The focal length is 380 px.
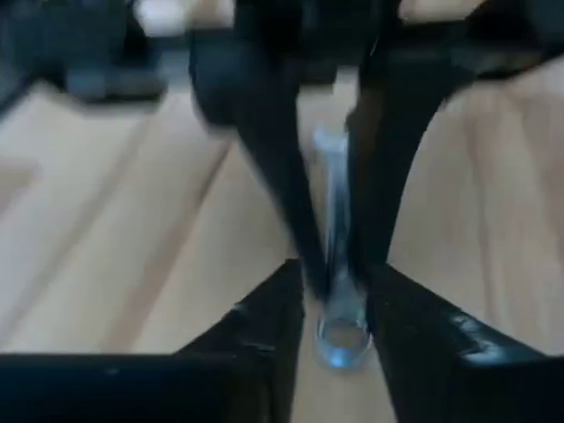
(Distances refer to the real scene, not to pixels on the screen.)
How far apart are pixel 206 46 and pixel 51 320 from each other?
10.9 cm

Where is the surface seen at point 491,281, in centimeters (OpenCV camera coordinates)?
(7.7, 2.6, 13.6)

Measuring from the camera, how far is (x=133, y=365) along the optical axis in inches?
1.39

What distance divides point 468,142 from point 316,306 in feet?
0.38

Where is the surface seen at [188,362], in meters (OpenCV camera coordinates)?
(-0.009, 0.014, 0.036)

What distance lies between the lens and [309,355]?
0.408ft

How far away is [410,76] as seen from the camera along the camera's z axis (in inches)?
5.06

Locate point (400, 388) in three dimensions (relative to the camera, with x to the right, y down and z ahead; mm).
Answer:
(24, 36, 77)

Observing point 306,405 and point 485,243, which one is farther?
point 485,243

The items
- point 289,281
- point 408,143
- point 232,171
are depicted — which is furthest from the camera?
point 232,171

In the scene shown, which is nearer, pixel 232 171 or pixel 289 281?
pixel 289 281

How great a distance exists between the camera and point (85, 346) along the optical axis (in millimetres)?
132

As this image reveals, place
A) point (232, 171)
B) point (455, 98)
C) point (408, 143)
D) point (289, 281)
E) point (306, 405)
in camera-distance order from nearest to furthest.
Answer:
point (289, 281) → point (306, 405) → point (408, 143) → point (232, 171) → point (455, 98)

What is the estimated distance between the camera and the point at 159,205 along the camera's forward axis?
0.562 ft

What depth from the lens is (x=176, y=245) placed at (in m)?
0.16

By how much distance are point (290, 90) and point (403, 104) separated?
40 millimetres

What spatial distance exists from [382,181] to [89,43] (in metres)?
0.10

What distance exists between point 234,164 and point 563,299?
144mm

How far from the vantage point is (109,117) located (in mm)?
216

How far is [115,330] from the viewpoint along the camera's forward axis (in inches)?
5.30

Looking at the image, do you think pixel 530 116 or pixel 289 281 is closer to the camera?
pixel 289 281

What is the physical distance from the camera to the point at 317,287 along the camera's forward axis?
13.7cm

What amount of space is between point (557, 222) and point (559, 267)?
22mm
